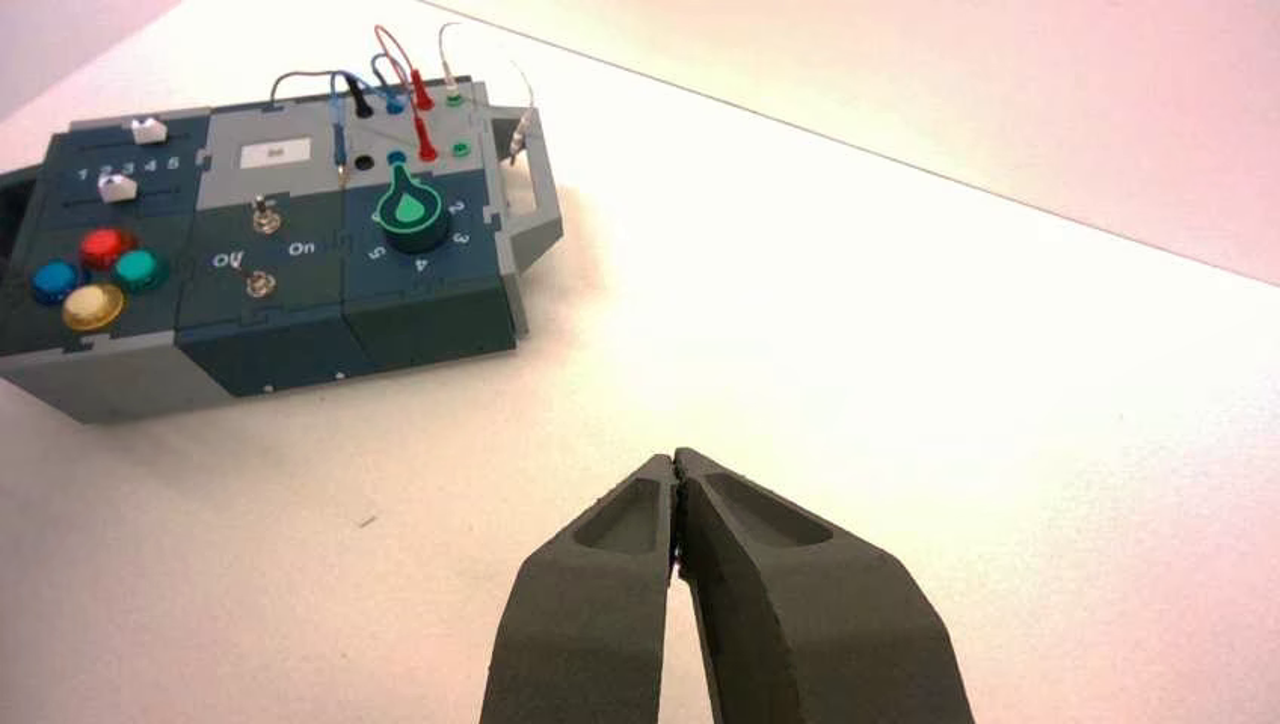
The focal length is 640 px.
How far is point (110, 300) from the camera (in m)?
0.391
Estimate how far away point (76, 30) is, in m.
0.628
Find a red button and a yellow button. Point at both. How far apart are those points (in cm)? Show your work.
Red button: pixel (104, 245), depth: about 40.7 cm
Yellow button: pixel (95, 302), depth: about 38.5 cm
Difference in the image plane: about 4.1 cm
Depth difference = 40.7 - 38.5 = 2.2 cm
Distance = sqrt(difference in the image plane^2 + depth difference^2) = sqrt(4.1^2 + 2.2^2) = 4.7 cm
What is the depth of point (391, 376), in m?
0.470
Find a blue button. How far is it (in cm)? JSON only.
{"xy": [55, 279], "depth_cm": 39.4}
